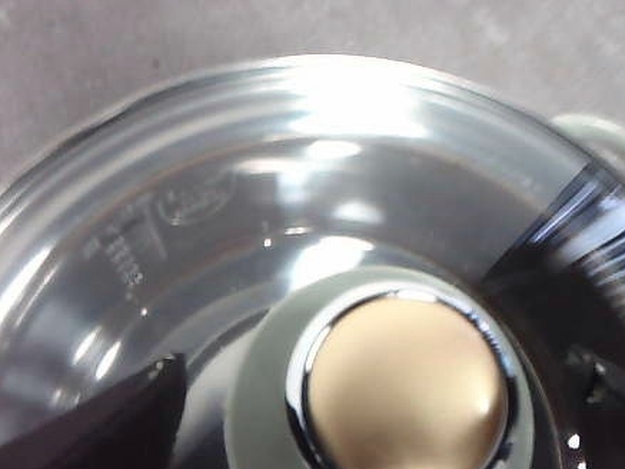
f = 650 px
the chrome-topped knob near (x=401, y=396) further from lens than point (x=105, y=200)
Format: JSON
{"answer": false}
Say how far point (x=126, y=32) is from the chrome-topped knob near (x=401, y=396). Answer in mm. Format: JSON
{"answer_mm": 327}
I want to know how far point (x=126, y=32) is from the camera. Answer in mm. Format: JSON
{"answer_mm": 389}
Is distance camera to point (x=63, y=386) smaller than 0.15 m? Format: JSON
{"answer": false}
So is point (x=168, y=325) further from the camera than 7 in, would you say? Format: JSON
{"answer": true}
